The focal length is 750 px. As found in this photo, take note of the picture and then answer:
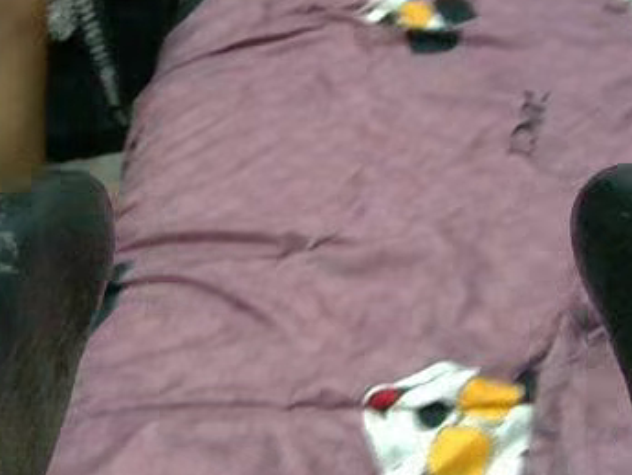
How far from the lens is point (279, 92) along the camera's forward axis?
715 millimetres

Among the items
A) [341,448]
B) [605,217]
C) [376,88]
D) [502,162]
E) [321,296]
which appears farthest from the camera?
[376,88]

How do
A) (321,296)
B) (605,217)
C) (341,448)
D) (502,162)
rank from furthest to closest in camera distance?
(502,162), (321,296), (341,448), (605,217)

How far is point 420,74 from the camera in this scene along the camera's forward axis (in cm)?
71.4

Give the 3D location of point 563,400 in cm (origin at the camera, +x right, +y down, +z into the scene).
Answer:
(13.5, 8.8, 42.0)

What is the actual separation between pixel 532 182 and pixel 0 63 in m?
0.630

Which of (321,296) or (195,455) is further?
(321,296)

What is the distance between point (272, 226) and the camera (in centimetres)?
56.9

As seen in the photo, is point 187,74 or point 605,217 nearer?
point 605,217

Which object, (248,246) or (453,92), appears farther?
(453,92)

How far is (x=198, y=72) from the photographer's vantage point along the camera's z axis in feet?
2.500

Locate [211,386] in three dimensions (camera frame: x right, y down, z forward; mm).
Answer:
(-66, 93, 481)

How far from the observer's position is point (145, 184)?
646 millimetres

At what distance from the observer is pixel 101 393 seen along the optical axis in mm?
497

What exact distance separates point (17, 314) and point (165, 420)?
0.415 metres

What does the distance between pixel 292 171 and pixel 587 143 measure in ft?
0.803

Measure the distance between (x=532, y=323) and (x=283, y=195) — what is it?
21.9cm

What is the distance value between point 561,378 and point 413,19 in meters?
0.464

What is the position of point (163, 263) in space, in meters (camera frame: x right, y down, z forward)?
(-0.115, 0.019, 0.567)

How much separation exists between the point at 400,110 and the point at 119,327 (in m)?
0.312

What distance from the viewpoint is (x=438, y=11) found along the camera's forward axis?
0.786 metres

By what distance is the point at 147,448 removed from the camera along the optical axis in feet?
1.490

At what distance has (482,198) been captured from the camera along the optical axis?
22.73 inches
